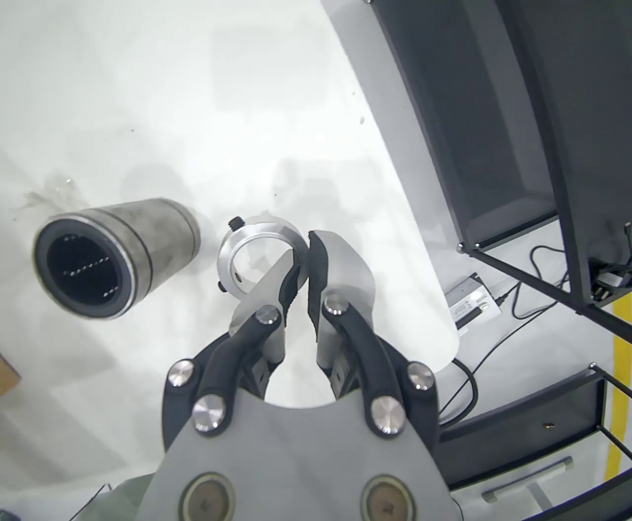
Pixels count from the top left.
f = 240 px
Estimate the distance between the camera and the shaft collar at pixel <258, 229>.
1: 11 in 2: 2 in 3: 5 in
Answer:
3
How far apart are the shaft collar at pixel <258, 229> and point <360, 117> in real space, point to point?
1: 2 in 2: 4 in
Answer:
2
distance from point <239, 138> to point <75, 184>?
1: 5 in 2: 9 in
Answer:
1
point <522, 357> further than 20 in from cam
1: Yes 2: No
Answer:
1
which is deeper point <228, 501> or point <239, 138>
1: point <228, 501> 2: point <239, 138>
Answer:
2
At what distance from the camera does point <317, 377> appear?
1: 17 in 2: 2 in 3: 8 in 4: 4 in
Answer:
3
